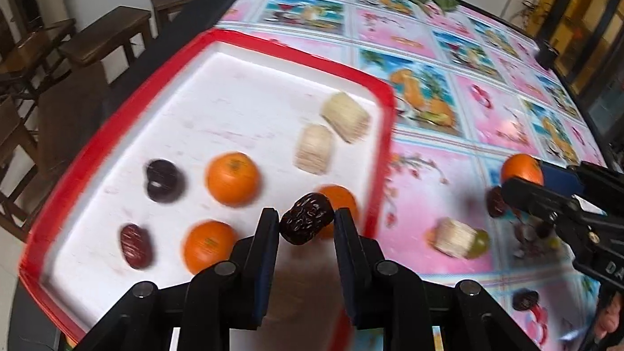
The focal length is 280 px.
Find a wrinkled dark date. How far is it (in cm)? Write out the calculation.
Pixel: (312, 211)
Edge pixels: (283, 237), (328, 199)
Size in pixels = √((328 − 283)² + (237 − 199)²) = 59 px
Actual size ≈ 2.6 cm
Depth = focal length × actual size / size in pixels = 280 × 2.6 / 59 = 12.3 cm
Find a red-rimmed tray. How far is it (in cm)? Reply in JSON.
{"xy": [135, 133], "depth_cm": 20.3}
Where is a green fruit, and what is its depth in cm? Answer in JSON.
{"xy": [481, 242], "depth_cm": 17.2}
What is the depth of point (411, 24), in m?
0.433
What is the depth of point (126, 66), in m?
1.212
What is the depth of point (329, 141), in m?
0.207
